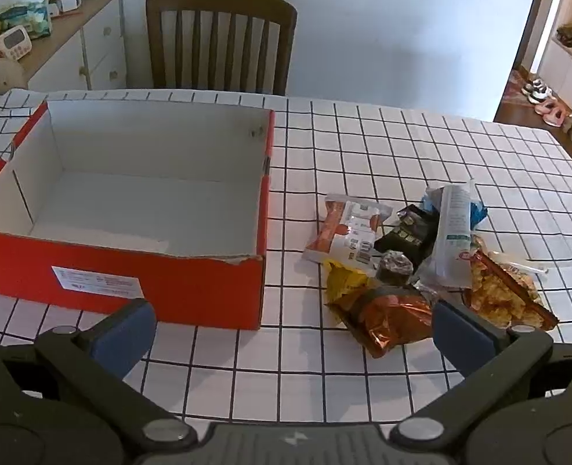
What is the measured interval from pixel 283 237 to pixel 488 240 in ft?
0.816

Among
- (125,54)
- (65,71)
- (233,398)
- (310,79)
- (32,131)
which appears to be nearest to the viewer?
(233,398)

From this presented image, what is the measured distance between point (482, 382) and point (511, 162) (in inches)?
25.27

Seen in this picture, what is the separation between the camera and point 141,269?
31.6cm

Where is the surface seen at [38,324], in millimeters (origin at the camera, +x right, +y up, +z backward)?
(-233, -91, -357)

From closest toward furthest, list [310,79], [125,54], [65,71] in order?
[65,71], [125,54], [310,79]

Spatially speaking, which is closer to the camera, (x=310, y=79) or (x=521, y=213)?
(x=521, y=213)

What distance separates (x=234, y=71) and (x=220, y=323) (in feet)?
3.286

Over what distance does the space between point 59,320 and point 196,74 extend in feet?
3.417

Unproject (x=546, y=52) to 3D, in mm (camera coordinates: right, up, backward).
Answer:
(1876, 1255, -2507)

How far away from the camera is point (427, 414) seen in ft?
0.212

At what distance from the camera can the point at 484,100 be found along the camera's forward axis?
1357 mm

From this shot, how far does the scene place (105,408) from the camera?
2.57 inches

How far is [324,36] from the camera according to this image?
119.7 cm

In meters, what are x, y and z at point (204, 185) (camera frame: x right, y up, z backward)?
(-0.097, 0.055, -0.509)

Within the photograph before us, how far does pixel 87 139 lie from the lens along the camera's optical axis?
18.62 inches

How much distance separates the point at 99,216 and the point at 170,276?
0.632ft

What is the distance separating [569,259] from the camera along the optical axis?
0.475 m

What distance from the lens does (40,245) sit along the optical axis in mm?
299

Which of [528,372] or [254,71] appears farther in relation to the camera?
[254,71]

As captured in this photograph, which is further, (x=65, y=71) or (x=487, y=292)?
(x=65, y=71)

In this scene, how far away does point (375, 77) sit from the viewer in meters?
1.296

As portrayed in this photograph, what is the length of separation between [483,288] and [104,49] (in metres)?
1.064
